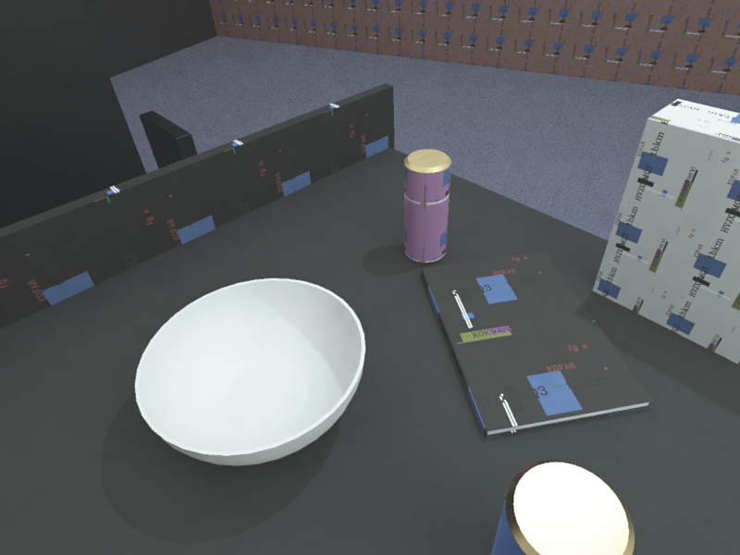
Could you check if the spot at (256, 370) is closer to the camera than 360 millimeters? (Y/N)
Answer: N
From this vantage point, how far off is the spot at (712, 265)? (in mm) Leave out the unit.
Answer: 456
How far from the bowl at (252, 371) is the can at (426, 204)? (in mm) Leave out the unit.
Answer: 265
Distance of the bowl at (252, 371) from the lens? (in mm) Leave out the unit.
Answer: 503
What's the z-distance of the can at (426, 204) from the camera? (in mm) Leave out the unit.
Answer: 567
